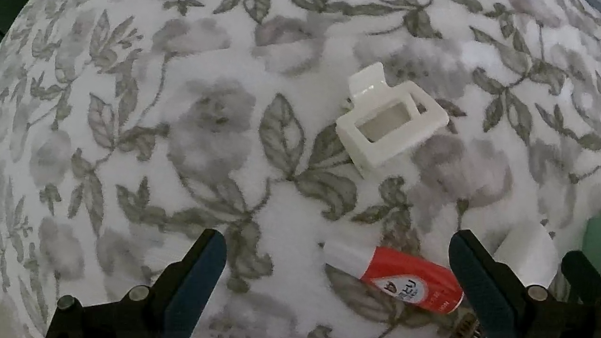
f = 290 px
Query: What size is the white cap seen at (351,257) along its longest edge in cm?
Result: 2.4 cm
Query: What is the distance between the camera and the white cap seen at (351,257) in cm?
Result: 13.5 cm
